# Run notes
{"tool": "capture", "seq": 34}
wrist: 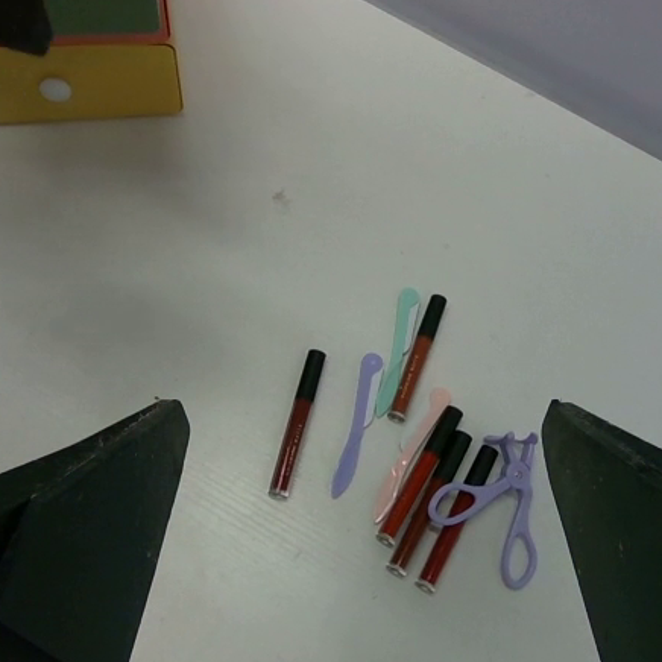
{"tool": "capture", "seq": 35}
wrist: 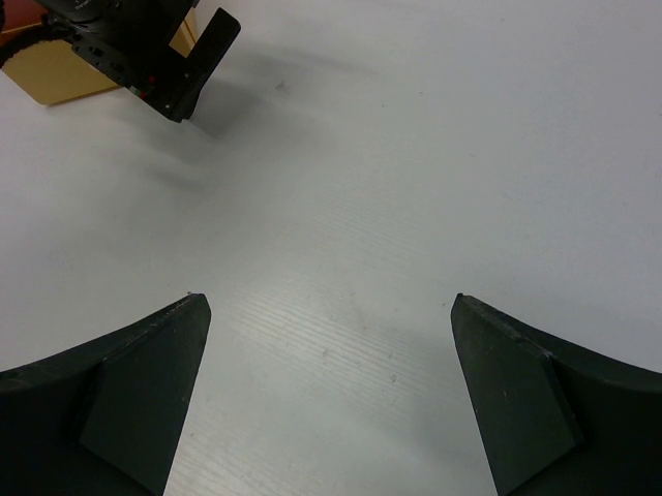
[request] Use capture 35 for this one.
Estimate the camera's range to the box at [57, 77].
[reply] The depth is 0.421 m.
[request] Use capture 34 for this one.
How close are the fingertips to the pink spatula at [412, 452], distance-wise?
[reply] Roughly 0.268 m.
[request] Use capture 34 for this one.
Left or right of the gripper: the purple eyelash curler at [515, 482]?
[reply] It's right for the purple eyelash curler at [515, 482].
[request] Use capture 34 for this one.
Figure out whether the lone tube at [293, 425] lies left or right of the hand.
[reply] Should be left.
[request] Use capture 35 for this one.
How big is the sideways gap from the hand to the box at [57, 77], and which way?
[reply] Approximately 0.285 m to the left.
